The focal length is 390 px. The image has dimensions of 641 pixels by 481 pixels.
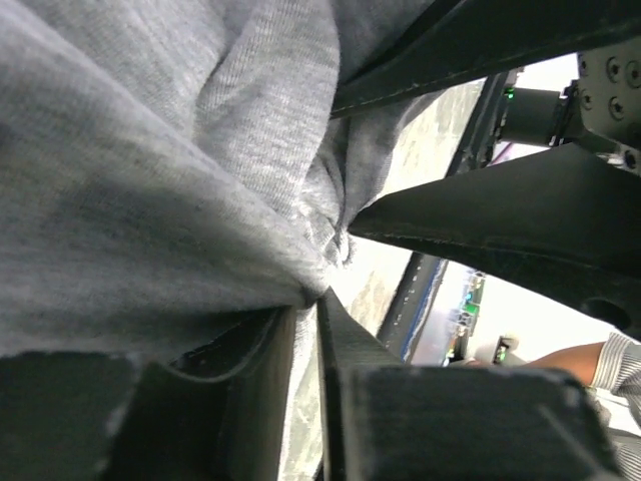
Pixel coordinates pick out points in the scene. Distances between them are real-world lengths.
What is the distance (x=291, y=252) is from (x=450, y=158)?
287 millimetres

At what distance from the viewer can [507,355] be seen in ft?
3.444

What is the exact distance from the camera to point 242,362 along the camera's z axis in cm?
7.4

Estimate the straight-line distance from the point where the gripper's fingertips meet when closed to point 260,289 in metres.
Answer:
0.045

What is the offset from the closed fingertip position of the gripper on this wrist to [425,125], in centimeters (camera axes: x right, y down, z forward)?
(7.6, -9.5, 10.7)

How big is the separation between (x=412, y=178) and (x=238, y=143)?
197mm

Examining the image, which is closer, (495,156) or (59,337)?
(59,337)

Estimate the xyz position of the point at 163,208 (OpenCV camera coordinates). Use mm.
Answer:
(-30, -6, 74)

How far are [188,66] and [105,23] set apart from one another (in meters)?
0.017

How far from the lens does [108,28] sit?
61 millimetres

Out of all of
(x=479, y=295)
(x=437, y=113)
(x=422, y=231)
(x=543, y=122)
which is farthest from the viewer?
(x=479, y=295)

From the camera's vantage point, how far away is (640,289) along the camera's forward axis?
0.072 meters

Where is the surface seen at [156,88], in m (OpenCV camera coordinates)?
(-0.030, -0.028, 0.071)

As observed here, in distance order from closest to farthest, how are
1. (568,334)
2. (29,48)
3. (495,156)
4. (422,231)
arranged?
1. (29,48)
2. (422,231)
3. (495,156)
4. (568,334)

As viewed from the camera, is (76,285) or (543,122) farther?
(543,122)

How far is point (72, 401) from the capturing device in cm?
3.2

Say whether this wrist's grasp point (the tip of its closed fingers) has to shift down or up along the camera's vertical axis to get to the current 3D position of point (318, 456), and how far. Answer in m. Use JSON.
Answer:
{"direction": "down", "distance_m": 0.119}

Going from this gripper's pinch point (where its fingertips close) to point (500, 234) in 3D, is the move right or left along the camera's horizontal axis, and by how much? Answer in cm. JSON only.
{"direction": "right", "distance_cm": 4.9}

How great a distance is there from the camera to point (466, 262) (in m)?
0.102

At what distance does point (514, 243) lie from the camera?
8.9 cm

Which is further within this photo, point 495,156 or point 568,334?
point 568,334

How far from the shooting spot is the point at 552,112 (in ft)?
1.408

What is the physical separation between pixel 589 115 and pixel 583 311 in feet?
0.211

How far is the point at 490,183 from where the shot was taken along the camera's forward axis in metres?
0.117

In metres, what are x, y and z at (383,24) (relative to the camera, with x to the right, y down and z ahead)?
(0.015, -0.052, 0.093)

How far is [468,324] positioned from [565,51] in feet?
2.720
